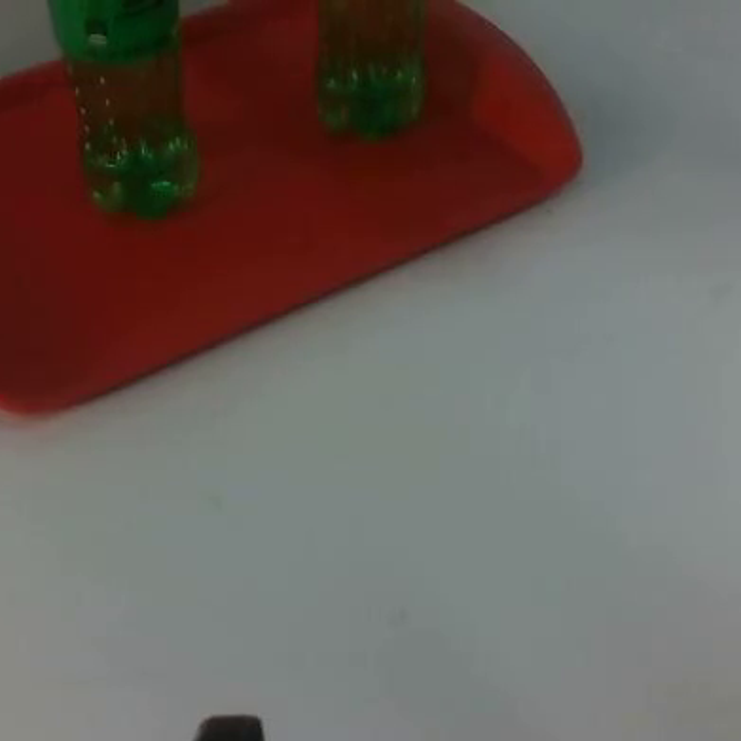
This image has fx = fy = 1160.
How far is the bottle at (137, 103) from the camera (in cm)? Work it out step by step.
Real size ≈ 5.0 cm
Edges: (78, 111), (180, 98)
Size in pixels = √((180 - 78)² + (111 - 98)²) = 103 px
Distance from the camera = focal length × real size / size in pixels = 1160 × 5.0 / 103 = 56.3 cm
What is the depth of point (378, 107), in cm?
64.8
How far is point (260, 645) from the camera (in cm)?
44.9
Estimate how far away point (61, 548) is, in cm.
48.1
